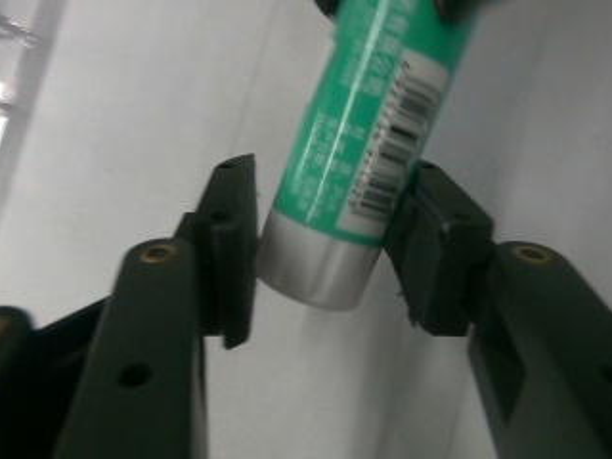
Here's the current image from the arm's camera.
How far are the green glue stick at [368, 123] and the spot at pixel [406, 234] from each other?
a) 0.7 centimetres b) 0.4 centimetres c) 1.4 centimetres d) 2.6 centimetres
d
How far are the spot at pixel [247, 220] and the spot at pixel [217, 218] from each other?
0.7 centimetres
How far are the spot at pixel [511, 345] and the spot at pixel [121, 75] from each other?
a) 37.5 centimetres b) 19.1 centimetres
b
How far are the spot at pixel [243, 408] and the spot at pixel [161, 169] from each other?
a) 9.7 centimetres b) 5.9 centimetres
a
Depth to the green glue stick at [368, 123], please.
a) 7.0 centimetres b) 14.4 centimetres c) 3.4 centimetres d) 29.7 centimetres
a
